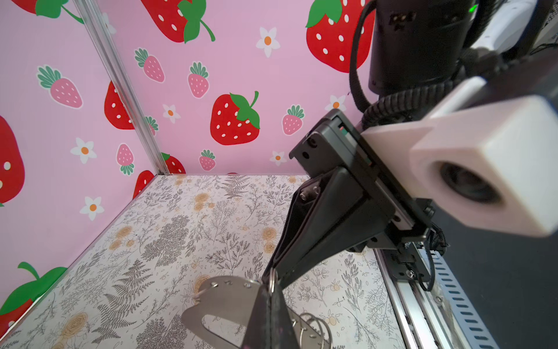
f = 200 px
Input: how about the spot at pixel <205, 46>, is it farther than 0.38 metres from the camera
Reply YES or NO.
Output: YES
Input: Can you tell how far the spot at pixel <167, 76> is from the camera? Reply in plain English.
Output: From the viewpoint of this photo, the spot at pixel <167, 76> is 0.611 metres away.
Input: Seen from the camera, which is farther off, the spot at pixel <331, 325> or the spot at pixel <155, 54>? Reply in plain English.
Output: Measured from the camera, the farther of the spot at pixel <331, 325> and the spot at pixel <155, 54> is the spot at pixel <155, 54>.
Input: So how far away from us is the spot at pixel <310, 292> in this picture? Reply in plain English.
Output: From the lens, the spot at pixel <310, 292> is about 0.383 metres away.
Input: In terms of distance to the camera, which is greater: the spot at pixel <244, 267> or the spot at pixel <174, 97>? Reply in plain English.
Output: Looking at the spot at pixel <244, 267> and the spot at pixel <174, 97>, the one further back is the spot at pixel <174, 97>.
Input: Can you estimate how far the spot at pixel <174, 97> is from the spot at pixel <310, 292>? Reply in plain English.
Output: The distance of the spot at pixel <310, 292> from the spot at pixel <174, 97> is about 0.665 metres.
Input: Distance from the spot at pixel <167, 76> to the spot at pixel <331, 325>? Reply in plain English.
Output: Measured in 3D, the distance from the spot at pixel <331, 325> to the spot at pixel <167, 76> is 0.745 metres.
